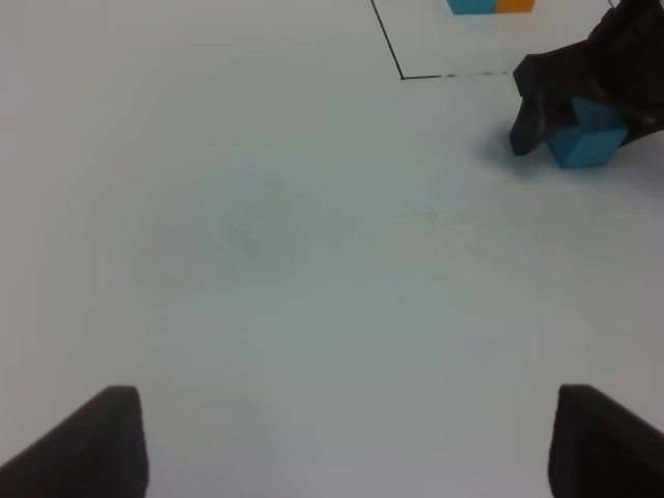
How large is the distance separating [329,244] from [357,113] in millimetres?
131

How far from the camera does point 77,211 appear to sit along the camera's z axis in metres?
0.41

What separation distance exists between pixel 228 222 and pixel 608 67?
0.27 meters

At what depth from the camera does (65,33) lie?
0.51m

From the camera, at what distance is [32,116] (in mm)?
455

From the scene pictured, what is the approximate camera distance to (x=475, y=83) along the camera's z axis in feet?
1.76

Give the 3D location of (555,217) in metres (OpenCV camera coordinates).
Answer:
(0.157, -0.026, 0.457)

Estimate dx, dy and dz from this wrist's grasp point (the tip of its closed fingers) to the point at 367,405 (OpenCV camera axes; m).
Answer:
(0.014, 0.056, 0.233)

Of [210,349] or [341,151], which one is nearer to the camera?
[210,349]

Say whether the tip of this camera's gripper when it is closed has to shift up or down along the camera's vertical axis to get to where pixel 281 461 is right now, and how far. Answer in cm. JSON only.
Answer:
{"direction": "down", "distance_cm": 8.0}

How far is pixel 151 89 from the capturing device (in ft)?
1.59

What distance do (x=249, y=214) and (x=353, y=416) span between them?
15.5 cm

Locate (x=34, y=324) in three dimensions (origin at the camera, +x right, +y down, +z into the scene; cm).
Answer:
(-17.3, 4.1, 36.2)

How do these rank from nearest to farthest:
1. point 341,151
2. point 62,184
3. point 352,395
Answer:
point 352,395 < point 62,184 < point 341,151

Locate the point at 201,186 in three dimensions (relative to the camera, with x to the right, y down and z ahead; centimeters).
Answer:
(-9.4, -4.6, 43.6)

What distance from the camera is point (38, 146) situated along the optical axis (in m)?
0.44

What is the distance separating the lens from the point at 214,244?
40.9 cm

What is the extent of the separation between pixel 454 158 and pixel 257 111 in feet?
0.51

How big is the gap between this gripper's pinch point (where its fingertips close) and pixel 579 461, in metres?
0.04

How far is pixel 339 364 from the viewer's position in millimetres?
370

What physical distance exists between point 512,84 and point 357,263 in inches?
9.38

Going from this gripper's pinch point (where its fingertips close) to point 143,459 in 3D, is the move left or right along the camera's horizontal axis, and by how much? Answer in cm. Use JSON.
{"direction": "left", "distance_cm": 4.0}

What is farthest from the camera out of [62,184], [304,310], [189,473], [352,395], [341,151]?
[341,151]

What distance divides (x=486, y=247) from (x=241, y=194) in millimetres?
173

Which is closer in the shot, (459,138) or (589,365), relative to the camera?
(589,365)

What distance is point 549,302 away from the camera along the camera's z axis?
41.3cm

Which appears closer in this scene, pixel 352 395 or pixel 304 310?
pixel 352 395
